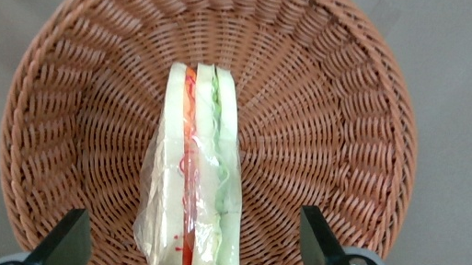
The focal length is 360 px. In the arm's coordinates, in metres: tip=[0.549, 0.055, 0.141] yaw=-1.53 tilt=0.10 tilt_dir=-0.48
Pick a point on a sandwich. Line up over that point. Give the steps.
Sandwich: at (198, 178)
Going straight down, the gripper lands at: (194, 161)
Error right in the picture ≈ 0.003 m
Error up in the picture ≈ -0.008 m
Picture right, in the arm's axes = (cos(yaw), sin(yaw)) = (cos(-1.53), sin(-1.53)) = (0.041, -0.999)
Picture up, in the arm's axes = (-sin(yaw), cos(yaw)) = (0.999, 0.041)
Move = error right × picture right + error up × picture up = 0.003 × (0.041, -0.999) + (-0.008) × (0.999, 0.041) = (-0.008, -0.003) m
Target = tip + move = (0.549, 0.055) + (-0.008, -0.003) = (0.541, 0.052) m
Distance to move = √((-0.008)² + (-0.003)²) = 0.009 m
Lined up to begin with (within 0.02 m)? 0.009 < 0.02, so yes
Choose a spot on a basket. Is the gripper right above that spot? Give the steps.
Basket: at (318, 68)
Going straight down, the gripper lands at: (194, 161)
Error right in the picture ≈ 0.103 m
Error up in the picture ≈ 0.053 m
Picture right, in the arm's axes = (cos(yaw), sin(yaw)) = (cos(-1.53), sin(-1.53)) = (0.041, -0.999)
Picture up, in the arm's axes = (-sin(yaw), cos(yaw)) = (0.999, 0.041)
Move = error right × picture right + error up × picture up = 0.103 × (0.041, -0.999) + 0.053 × (0.999, 0.041) = (0.057, -0.101) m
Target = tip + move = (0.549, 0.055) + (0.057, -0.101) = (0.606, -0.046) m
Distance to move = √(0.057² + (-0.101)²) = 0.116 m
Lined up (within 0.02 m)? 0.116 ≥ 0.02, so no
